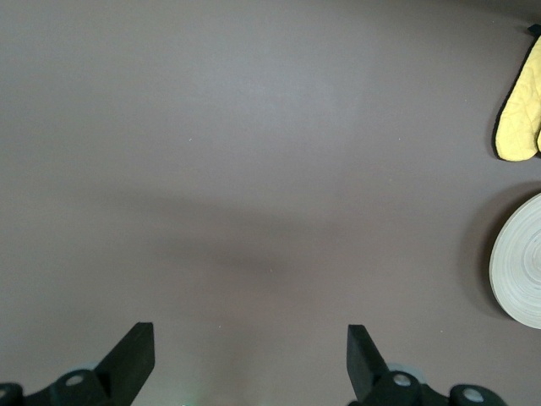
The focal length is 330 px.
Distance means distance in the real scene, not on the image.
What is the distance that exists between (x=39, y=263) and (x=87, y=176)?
19.1cm

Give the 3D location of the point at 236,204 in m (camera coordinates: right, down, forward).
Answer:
(-0.067, -0.005, 0.599)

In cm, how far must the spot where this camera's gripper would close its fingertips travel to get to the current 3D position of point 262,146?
45.0

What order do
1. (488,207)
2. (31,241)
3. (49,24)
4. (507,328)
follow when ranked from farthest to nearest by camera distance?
1. (507,328)
2. (488,207)
3. (31,241)
4. (49,24)

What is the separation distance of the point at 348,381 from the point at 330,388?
4.1 centimetres

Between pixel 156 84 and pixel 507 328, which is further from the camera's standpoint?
pixel 507 328

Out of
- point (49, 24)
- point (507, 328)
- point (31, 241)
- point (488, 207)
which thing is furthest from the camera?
point (507, 328)

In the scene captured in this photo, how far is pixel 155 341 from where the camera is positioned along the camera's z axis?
64.6 cm

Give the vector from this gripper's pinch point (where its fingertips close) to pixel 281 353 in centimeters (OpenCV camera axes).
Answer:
(2.8, 24.0, 50.7)

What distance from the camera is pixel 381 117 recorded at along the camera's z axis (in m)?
0.587

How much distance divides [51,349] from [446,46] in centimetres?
92.9

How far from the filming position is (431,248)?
25.45 inches

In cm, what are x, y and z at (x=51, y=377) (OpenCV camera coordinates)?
(-44.1, 34.0, 64.7)

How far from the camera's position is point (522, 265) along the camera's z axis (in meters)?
0.644

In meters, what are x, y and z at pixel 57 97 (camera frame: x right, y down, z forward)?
(-0.362, -0.183, 0.543)

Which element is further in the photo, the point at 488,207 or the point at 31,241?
the point at 488,207

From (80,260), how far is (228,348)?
331 millimetres

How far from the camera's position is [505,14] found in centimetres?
56.4

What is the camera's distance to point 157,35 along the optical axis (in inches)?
21.02

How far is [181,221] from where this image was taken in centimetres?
59.9

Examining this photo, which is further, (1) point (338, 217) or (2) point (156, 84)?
(1) point (338, 217)

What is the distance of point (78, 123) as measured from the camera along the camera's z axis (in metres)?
0.554

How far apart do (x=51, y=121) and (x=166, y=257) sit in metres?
0.304

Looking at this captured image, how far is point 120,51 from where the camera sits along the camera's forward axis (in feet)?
1.756

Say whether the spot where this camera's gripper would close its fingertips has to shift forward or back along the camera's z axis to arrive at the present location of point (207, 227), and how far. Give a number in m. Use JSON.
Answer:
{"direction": "forward", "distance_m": 0.440}

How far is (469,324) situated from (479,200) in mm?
269

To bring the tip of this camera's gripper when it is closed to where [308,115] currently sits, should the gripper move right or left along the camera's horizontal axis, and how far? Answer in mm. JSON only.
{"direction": "right", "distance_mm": 73}
